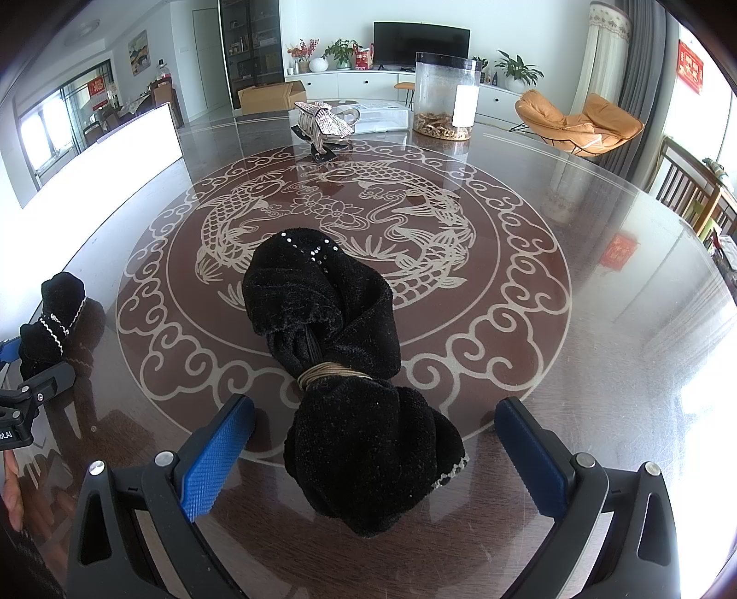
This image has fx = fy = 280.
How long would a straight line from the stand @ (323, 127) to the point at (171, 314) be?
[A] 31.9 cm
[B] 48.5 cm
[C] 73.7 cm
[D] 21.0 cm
D

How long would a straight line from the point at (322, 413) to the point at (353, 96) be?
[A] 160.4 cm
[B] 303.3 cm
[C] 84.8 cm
B

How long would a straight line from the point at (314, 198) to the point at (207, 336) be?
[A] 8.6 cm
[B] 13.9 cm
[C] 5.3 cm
B

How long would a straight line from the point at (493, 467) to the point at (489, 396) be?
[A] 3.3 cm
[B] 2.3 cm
A

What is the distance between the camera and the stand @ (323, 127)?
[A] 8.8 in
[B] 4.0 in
A

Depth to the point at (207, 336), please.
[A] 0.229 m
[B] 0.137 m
B

